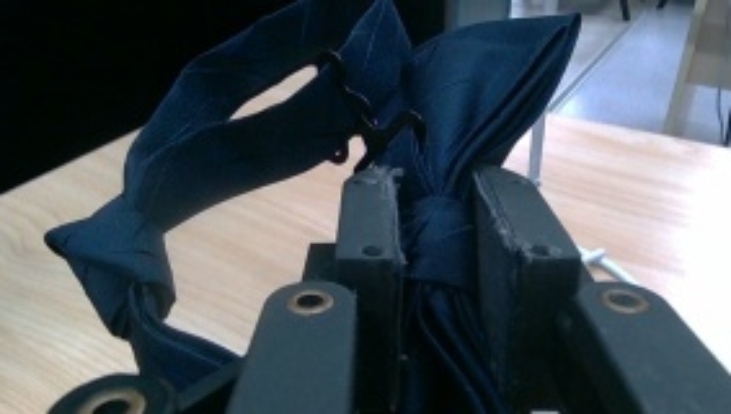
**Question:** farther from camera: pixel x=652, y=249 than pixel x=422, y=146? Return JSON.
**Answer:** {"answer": true}

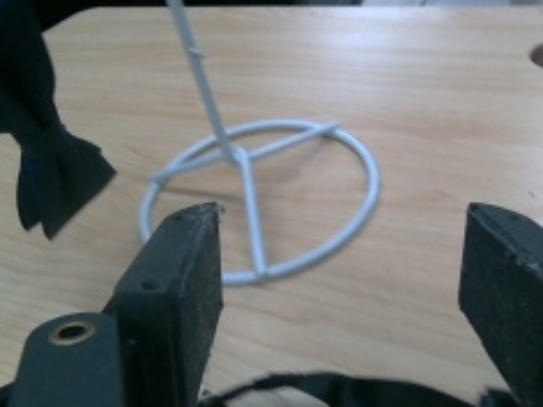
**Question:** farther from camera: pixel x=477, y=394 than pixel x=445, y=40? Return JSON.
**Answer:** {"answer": false}

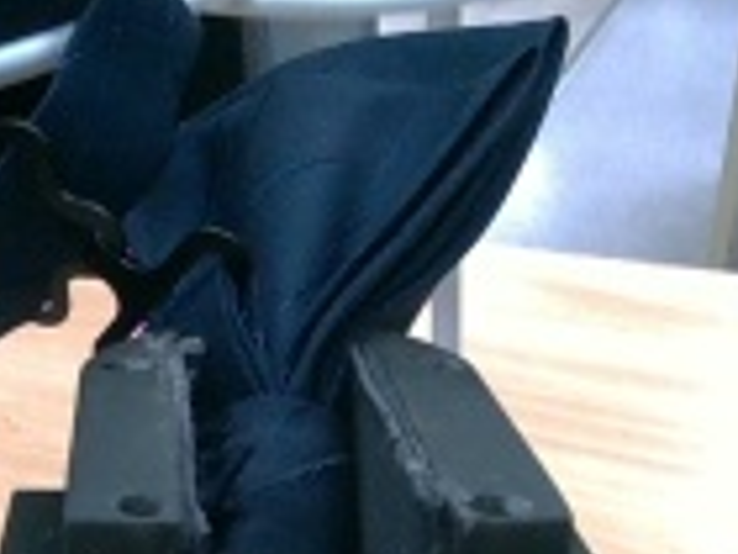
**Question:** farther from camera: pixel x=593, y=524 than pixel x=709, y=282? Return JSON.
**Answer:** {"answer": false}

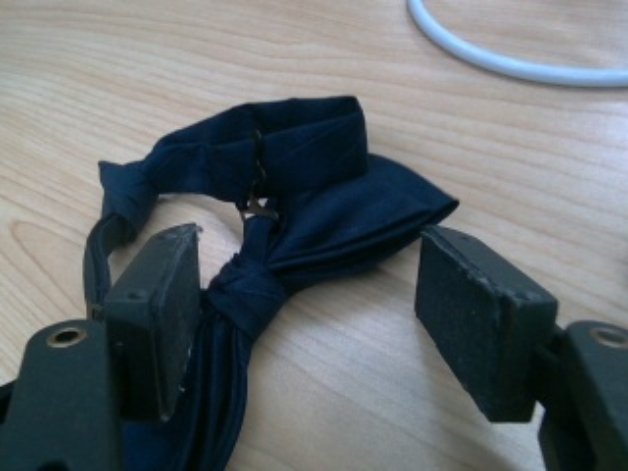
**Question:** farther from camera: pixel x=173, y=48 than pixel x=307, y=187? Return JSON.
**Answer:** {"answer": true}

